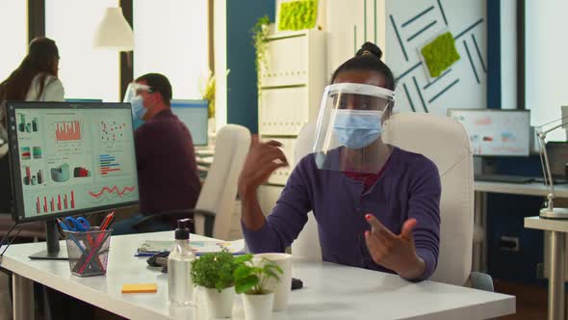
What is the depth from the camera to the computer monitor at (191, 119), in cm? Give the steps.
Edge pixels: (194, 99), (194, 145)
Physical size parallel to the image plane ≈ 35.2 cm
Size in the image = 145 - 99 = 46 px
Focal length ≈ 790 px
Depth = focal length · physical size / size in the image = 790 · 35.2 / 46 = 604.5 cm
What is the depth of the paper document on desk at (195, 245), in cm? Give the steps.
Edge pixels: (137, 248), (245, 246)
Physical size parallel to the image plane ≈ 30.1 cm
Size in the image = √((245 - 137)² + (248 - 246)²) = 108 px
Depth = focal length · physical size / size in the image = 790 · 30.1 / 108 = 220.2 cm
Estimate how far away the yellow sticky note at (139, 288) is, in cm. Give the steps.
Edge pixels: (121, 288), (157, 288)
Physical size parallel to the image plane ≈ 7.3 cm
Size in the image = 157 - 121 = 36 px
Depth = focal length · physical size / size in the image = 790 · 7.3 / 36 = 160.2 cm
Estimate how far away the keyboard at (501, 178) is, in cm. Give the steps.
Edge pixels: (474, 176), (534, 180)
Physical size parallel to the image plane ≈ 36.3 cm
Size in the image = √((534 - 474)² + (180 - 176)²) = 60 px
Depth = focal length · physical size / size in the image = 790 · 36.3 / 60 = 477.9 cm
